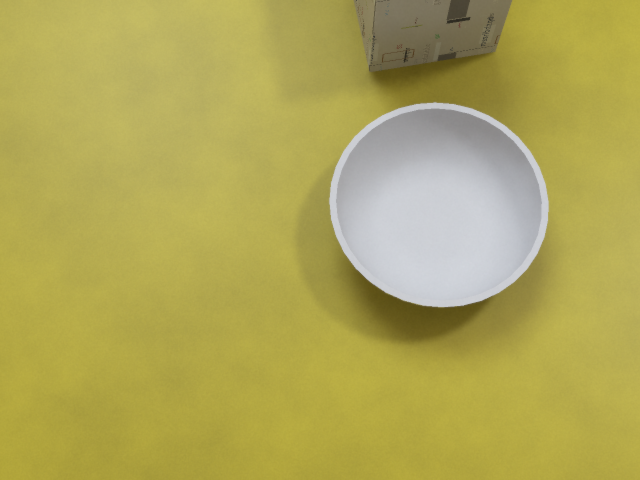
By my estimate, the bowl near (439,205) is 47.1 cm from the camera.
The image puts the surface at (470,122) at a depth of 46.4 cm.
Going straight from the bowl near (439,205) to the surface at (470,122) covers 4.2 cm.
